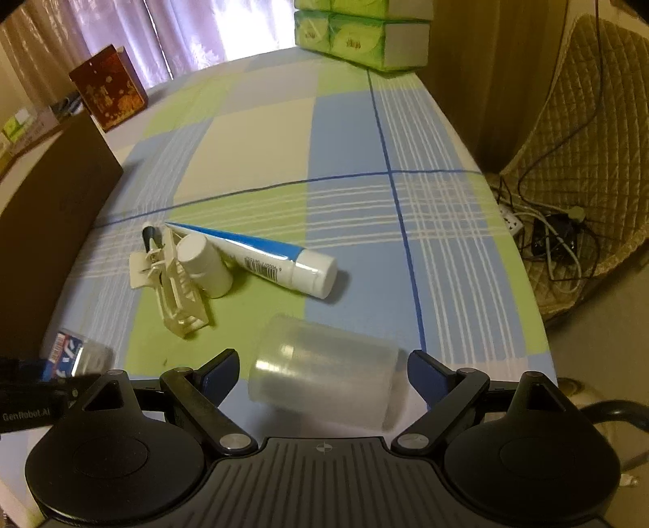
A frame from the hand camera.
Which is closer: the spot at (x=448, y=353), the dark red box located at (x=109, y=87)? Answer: the spot at (x=448, y=353)
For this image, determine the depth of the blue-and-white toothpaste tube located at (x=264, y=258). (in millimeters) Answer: 199 millimeters
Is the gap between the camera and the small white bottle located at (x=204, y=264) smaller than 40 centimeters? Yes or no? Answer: yes
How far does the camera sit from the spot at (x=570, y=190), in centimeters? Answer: 49.2 centimeters
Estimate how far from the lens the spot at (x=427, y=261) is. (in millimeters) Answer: 215 millimeters
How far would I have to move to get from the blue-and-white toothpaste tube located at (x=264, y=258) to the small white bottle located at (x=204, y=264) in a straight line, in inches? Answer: 1.6 inches
